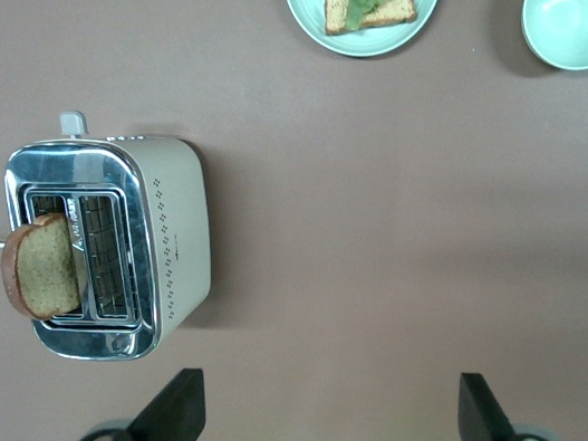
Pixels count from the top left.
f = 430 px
- TCP delta to the toaster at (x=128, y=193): 0.231 m to the left / 0.078 m up / 0.292 m forward
- forward gap from fingertips along the approach axis to the bread slice at (x=39, y=278): 0.273 m
- the bread slice at (x=39, y=278) lateral position vs fingertips: 0.317 m to the left
